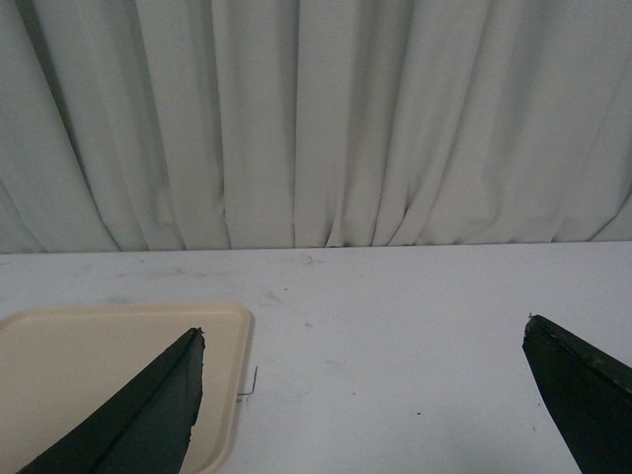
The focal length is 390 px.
Question: Could you tell me how far apart the surface at <609, 48> and the surface at <324, 295> really are in cm? Answer in a sentence.
Answer: Measured point to point, the surface at <609, 48> and the surface at <324, 295> are 45.8 cm apart.

Question: What is the distance between the camera and the surface at <155, 204> in cm? Answer in a sentence.
Answer: From the lens, the surface at <155, 204> is about 57.2 cm away.

Question: If you stretched a string from the surface at <81, 56> straight to the surface at <293, 18>, how long would it be in cm? Answer in a sentence.
Answer: A string stretched from the surface at <81, 56> to the surface at <293, 18> would measure 25.7 cm.

Question: What's the distance from my viewpoint to the surface at <324, 295> in cm? Answer in a sentence.
Answer: The surface at <324, 295> appears at a camera distance of 53.3 cm.

Question: Of the surface at <81, 56> and the surface at <15, 401>, which sits deeper in the scene? Answer in a sentence.
Answer: Comparing how far the surface at <81, 56> and the surface at <15, 401> are from the camera, the farther is the surface at <81, 56>.

Question: Which has the lower depth value, the surface at <293, 18> or the surface at <595, 261>? Answer in a sentence.
Answer: Comparing the surface at <293, 18> with the surface at <595, 261>, the nearer to the camera is the surface at <293, 18>.

Question: If I'm looking through this camera, how far away is the surface at <609, 48> in cm? Answer in a sentence.
Answer: Judging by eye, the surface at <609, 48> is 46.2 cm from the camera.

